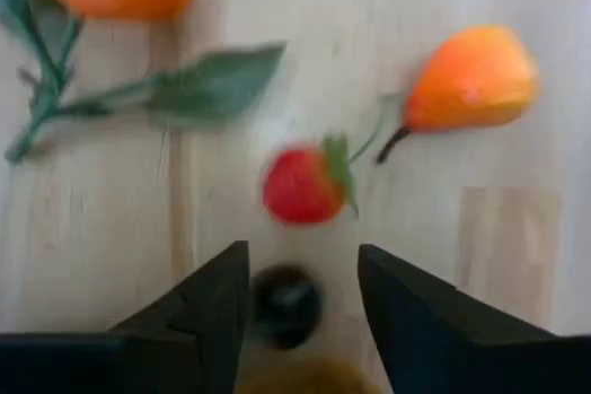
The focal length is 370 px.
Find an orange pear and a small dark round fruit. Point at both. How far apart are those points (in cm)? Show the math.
Orange pear: at (470, 79), depth ≈ 10.4 cm
Small dark round fruit: at (287, 306), depth ≈ 11.8 cm
Difference across the image ≈ 8.6 cm
Depth difference = 11.8 - 10.4 = 1.4 cm
Straight-line distance = √(difference across the image² + depth difference²) = √(8.6² + 1.4²) = 8.7 cm
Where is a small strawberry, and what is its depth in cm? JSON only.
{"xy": [301, 185], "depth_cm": 11.8}
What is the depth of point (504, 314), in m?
0.065
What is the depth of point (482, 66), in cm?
10.4
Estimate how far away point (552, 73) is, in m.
0.134
